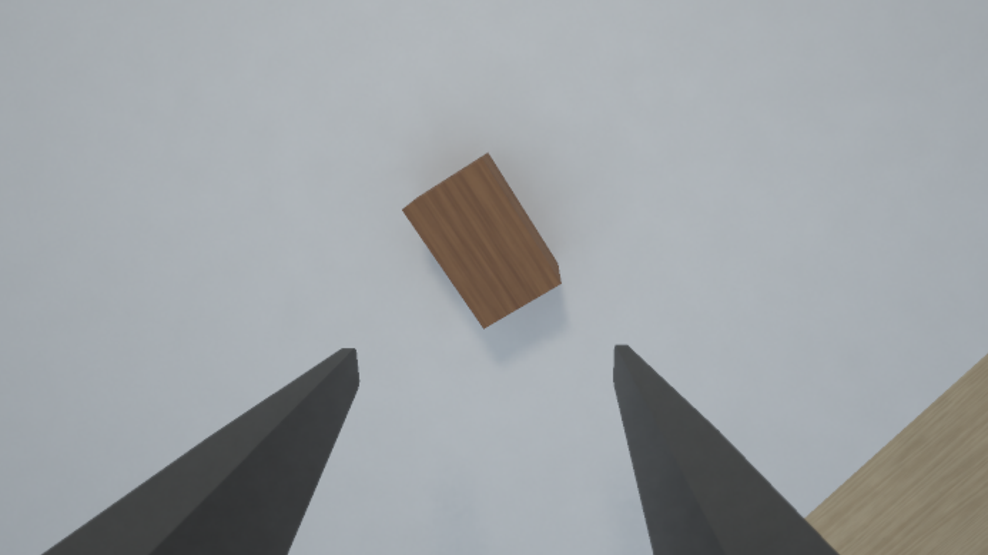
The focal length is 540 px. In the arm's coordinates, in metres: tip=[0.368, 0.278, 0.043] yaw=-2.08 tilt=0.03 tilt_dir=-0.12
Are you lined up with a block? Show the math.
Block: at (484, 241)
Where the gripper would land: (499, 287)
Offset right in the image ≈ -0.004 m
Offset up in the image ≈ 0.016 m
Image right, in the arm's axes = (cos(yaw), sin(yaw)) = (cos(-2.08), sin(-2.08)) = (-0.487, -0.873)
Image up, in the arm's axes = (-sin(yaw), cos(yaw)) = (0.873, -0.487)
Move = offset right × image right + offset up × image up = -0.004 × (-0.487, -0.873) + 0.016 × (0.873, -0.487) = (0.016, -0.004) m
New position = tip + move = (0.368, 0.278) + (0.016, -0.004) = (0.384, 0.274) m
Distance to move = √(0.016² + (-0.004)²) = 0.016 m
Lined up (within 0.02 m)? 0.016 < 0.02, so yes
